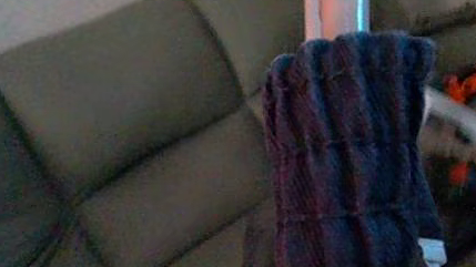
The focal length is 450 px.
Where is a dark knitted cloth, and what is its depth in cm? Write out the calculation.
Position in the image: (344, 101)
Endpoints: (275, 251), (416, 245)
Size in pixels = sqrt((416 - 275)^2 + (251 - 245)^2) = 141 px
Physical size: about 2.0 cm
Distance = focal length * physical size / size in pixels = 450 * 2.0 / 141 = 6.4 cm
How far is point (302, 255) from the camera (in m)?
0.063
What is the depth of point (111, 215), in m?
0.963
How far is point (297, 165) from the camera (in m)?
0.067
